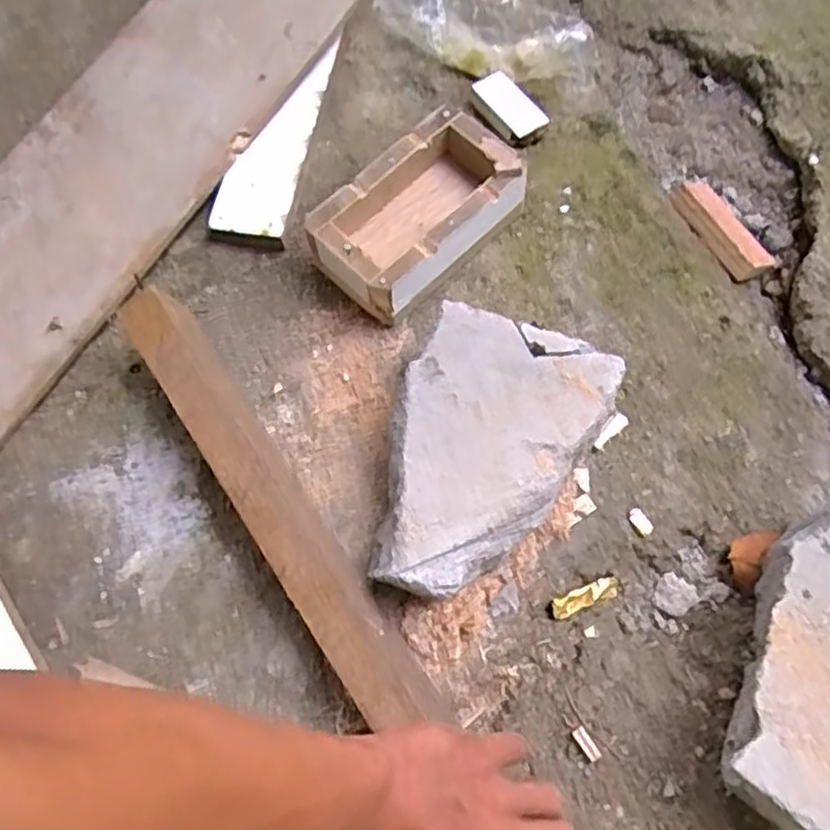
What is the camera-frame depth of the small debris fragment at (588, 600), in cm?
52.4
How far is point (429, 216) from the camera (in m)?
0.565
